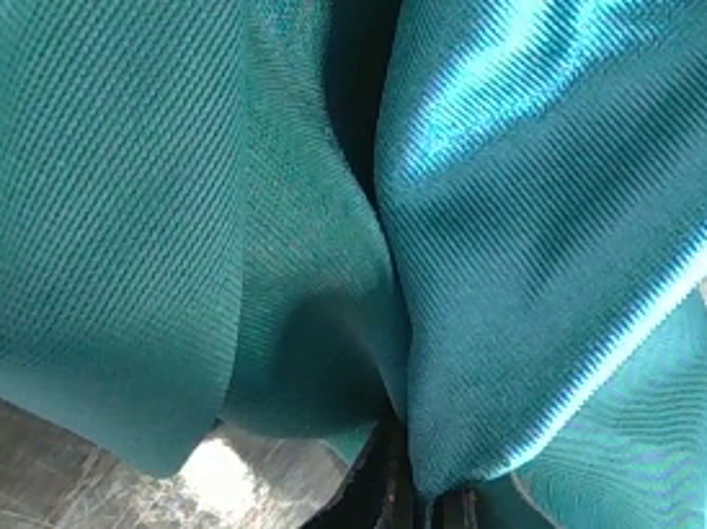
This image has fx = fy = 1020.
Query: Please identify which of the point at (194,132) and the point at (594,236) is nearest the camera.
Result: The point at (194,132)
Query: Using depth, how far is the point at (316,519) from the point at (594,236)?
Result: 1.6 inches
Query: Compared with the point at (70,290), is the point at (445,37) farther from the camera? True or false?
Result: True
Query: Give me the range from the camera to the point at (127,372).
Result: 3.4 inches
